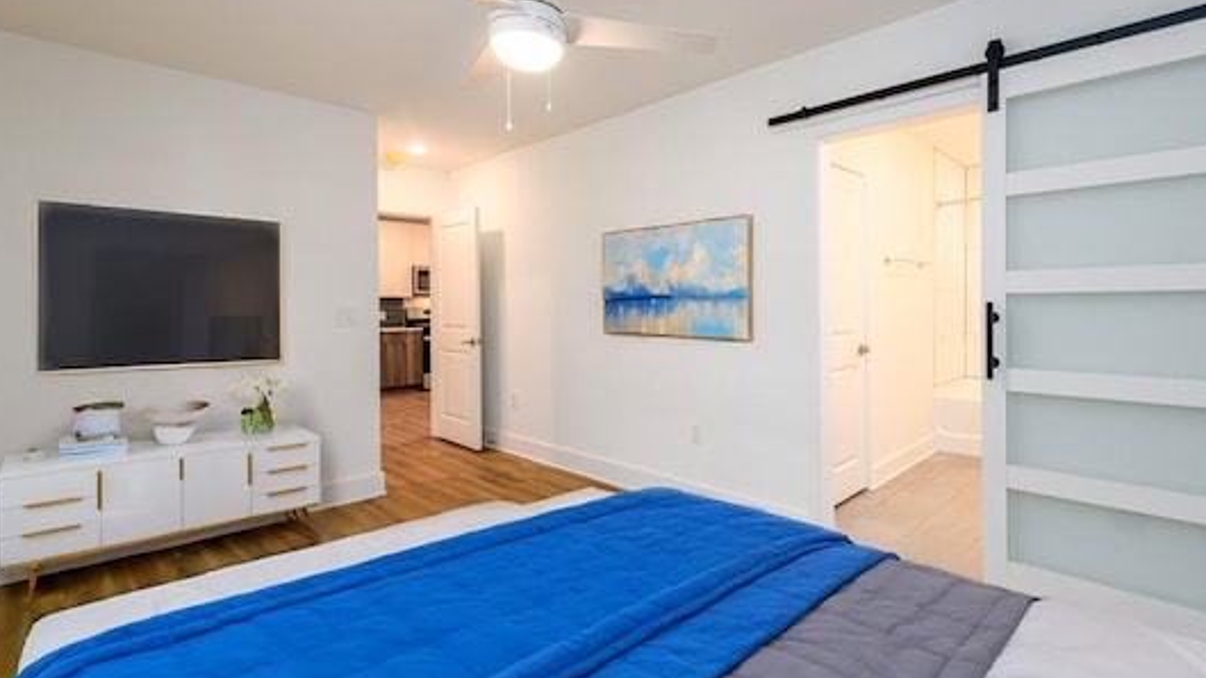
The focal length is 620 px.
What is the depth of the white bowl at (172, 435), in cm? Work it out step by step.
Opposite edges: (152, 431), (196, 430)
Real size ~ 23.0 cm
Size in the image = sqrt((196 - 152)**2 + (431 - 430)**2) = 44 px
Distance = focal length * real size / size in the image = 620 * 23.0 / 44 = 324.1 cm
